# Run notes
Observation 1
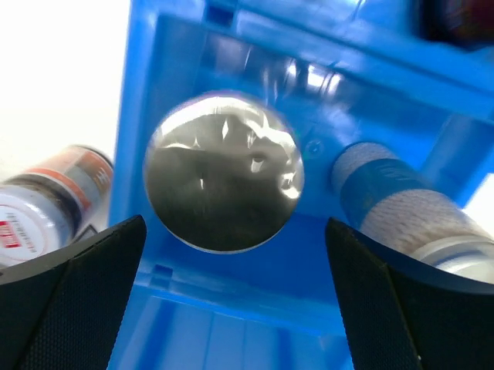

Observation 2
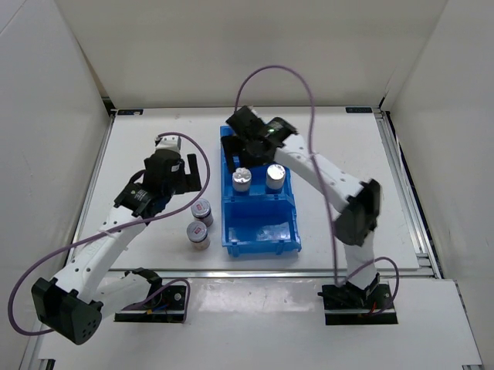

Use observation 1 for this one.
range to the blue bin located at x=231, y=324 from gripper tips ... 0.239 m
